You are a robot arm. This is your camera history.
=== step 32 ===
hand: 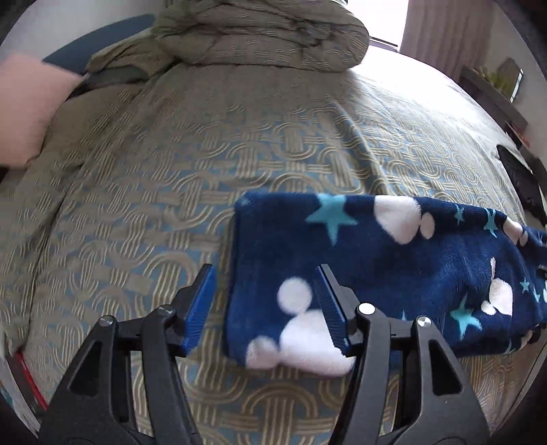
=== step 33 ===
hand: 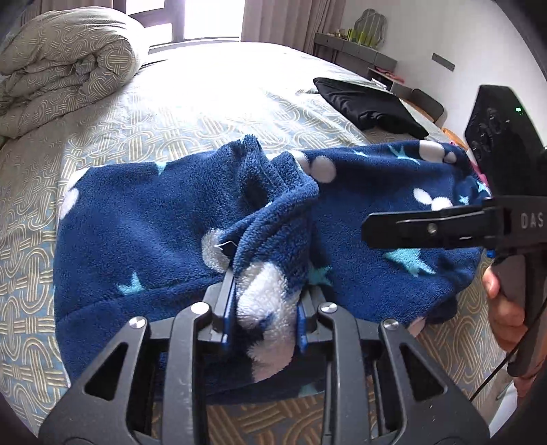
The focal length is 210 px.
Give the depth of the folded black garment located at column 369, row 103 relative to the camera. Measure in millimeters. 415 millimeters
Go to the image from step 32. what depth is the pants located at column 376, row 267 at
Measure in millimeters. 176 millimeters
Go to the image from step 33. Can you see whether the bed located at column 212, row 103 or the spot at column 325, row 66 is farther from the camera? The spot at column 325, row 66
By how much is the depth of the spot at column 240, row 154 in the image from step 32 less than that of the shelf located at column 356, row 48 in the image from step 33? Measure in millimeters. 1196 millimeters
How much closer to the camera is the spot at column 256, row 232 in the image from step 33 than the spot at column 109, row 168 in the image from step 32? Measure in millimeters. 176 millimeters
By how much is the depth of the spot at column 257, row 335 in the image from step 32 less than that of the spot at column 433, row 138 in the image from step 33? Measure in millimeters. 314 millimeters
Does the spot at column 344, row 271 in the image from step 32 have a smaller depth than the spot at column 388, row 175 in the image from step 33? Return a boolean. True
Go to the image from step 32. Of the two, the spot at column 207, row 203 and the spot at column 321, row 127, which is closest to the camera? The spot at column 207, row 203
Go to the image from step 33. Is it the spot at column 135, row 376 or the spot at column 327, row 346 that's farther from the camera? The spot at column 327, row 346
